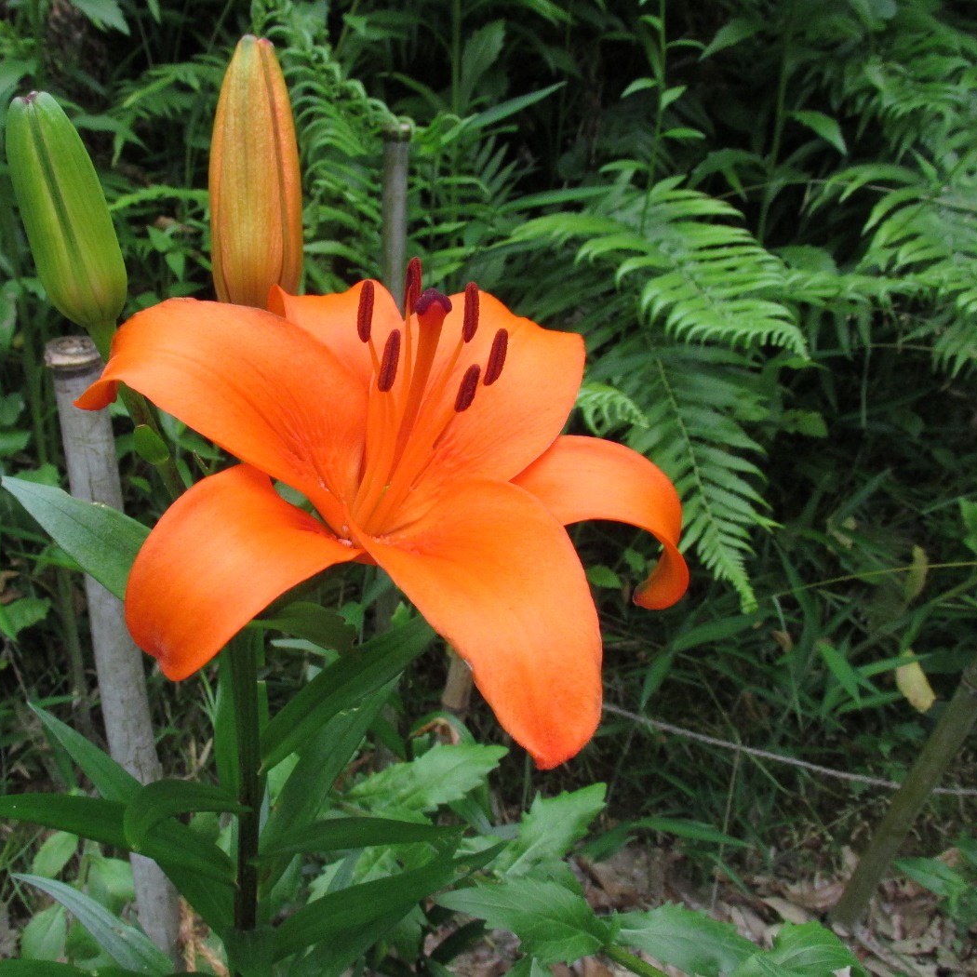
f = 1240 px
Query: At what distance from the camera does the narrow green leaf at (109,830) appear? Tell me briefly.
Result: 13.0in.
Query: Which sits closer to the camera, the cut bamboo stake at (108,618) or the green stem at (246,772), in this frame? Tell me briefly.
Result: The green stem is in front.
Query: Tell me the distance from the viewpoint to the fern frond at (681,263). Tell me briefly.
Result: 21.9in from the camera.
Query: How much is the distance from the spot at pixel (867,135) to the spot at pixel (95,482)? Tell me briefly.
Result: Looks like 17.8in.
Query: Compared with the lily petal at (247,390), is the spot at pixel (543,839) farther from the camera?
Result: yes
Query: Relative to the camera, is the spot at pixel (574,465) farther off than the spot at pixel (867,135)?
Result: no
